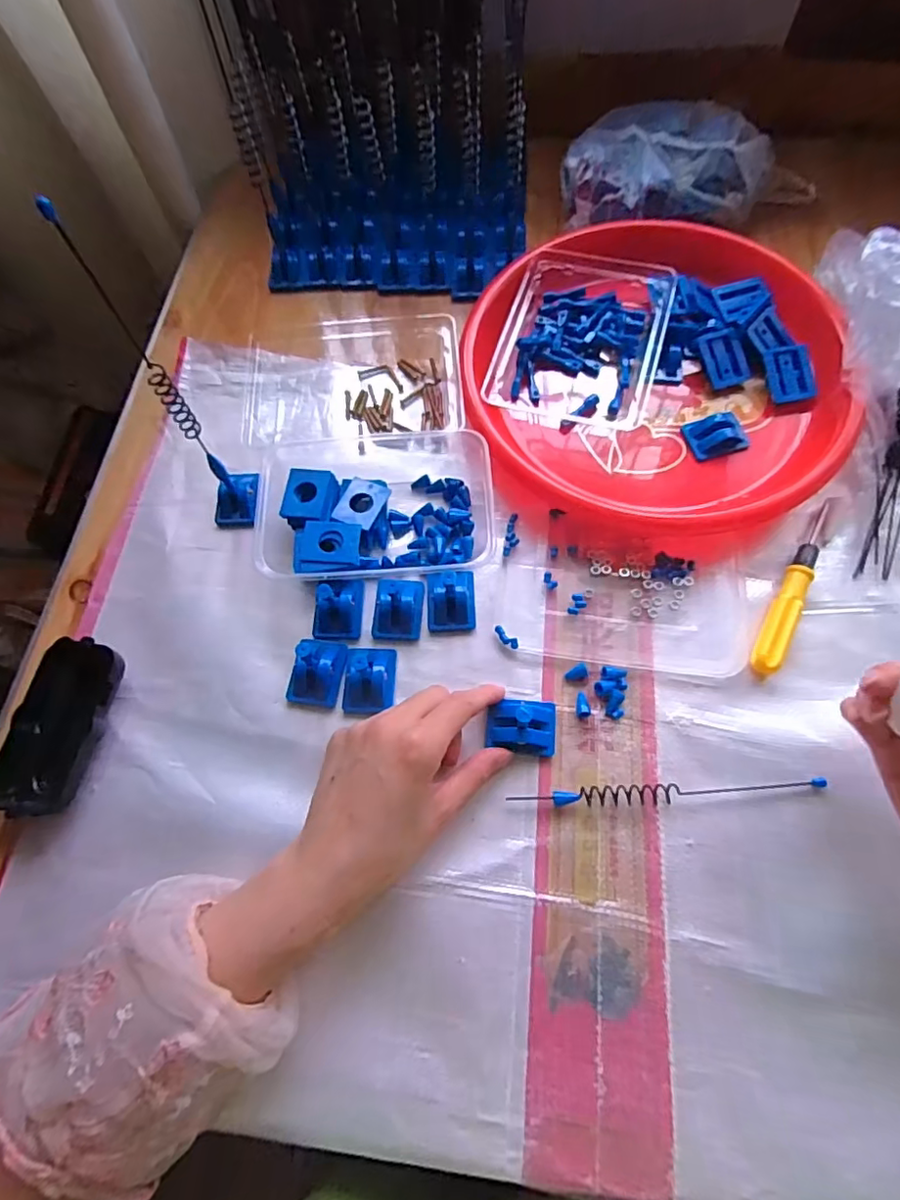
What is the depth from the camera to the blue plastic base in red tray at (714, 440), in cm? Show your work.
Edge pixels: (687, 448), (742, 427)
True span across the view ~ 4.5 cm
Span in pixels = sqrt((742 - 687)**2 + (448 - 427)**2) = 59 px
Focal length ~ 560 px
Depth = focal length * true span / span in pixels = 560 * 4.5 / 59 = 42.7 cm
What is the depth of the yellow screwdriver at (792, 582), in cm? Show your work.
Edge pixels: (827, 499), (762, 679)
True span across the view ~ 13.1 cm
Span in pixels = sqrt((827 - 762)**2 + (679 - 499)**2) = 191 px
Depth = focal length * true span / span in pixels = 560 * 13.1 / 191 = 38.4 cm
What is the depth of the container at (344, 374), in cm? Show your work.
Edge pixels: (246, 396), (458, 380)
True span across the view ~ 17.7 cm
Span in pixels = sqrt((458 - 246)**2 + (396 - 380)**2) = 213 px
Depth = focal length * true span / span in pixels = 560 * 17.7 / 213 = 46.5 cm
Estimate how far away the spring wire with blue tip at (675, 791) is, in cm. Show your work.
Edge pixels: (505, 799), (827, 786)
True span across the view ~ 19.8 cm
Span in pixels = sqrt((827 - 505)**2 + (799 - 786)**2) = 322 px
Depth = focal length * true span / span in pixels = 560 * 19.8 / 322 = 34.4 cm
